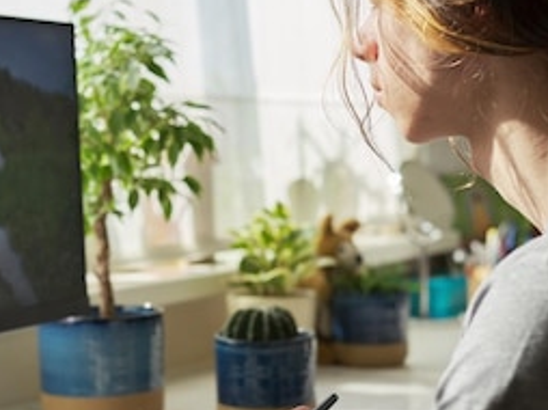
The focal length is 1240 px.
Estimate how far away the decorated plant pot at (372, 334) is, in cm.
203.3
